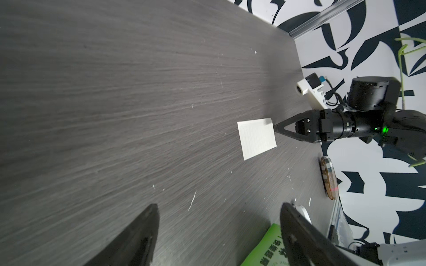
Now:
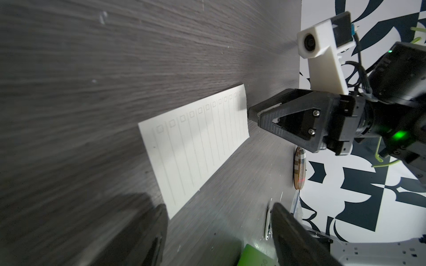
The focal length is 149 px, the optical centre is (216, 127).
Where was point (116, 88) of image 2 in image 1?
[197, 126]
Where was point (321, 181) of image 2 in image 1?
[361, 191]
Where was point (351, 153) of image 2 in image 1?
[384, 156]
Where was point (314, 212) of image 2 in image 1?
[366, 229]
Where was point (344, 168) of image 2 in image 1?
[382, 173]
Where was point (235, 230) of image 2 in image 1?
[260, 208]
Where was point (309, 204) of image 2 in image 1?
[356, 219]
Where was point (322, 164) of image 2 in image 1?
[356, 172]
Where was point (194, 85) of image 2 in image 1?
[222, 120]
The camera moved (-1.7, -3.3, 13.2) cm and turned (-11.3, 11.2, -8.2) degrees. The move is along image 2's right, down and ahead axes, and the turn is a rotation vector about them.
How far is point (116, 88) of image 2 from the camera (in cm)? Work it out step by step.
Same point in image 1: (197, 126)
Lens distortion: small
Corrected for the turn = (197, 126) rotated by (11.3, -11.2, 8.2) degrees = (168, 90)
Parallax in x = 168 - 116 = 52 px
Pixels from centre = 168 - 216 = -48 px
Depth = (focal length * move right - pixels from centre * move ahead) / parallax = (149 * (-1.7) - (-48) * 13.2) / 52 = (-253.3 - (-633.6)) / 52 = 380.3 / 52 = 7.3 cm
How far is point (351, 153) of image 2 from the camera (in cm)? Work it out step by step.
Same point in image 1: (384, 156)
Lens distortion: small
Corrected for the turn = (384, 156) rotated by (11.3, -11.2, 8.2) degrees = (323, 141)
Parallax in x = 323 - 351 = -28 px
Pixels from centre = 323 - 216 = 107 px
Depth = (focal length * move right - pixels from centre * move ahead) / parallax = (149 * (-1.7) - 107 * 13.2) / (-28) = (-253.3 - 1412.4) / (-28) = -1665.7 / (-28) = 59.5 cm
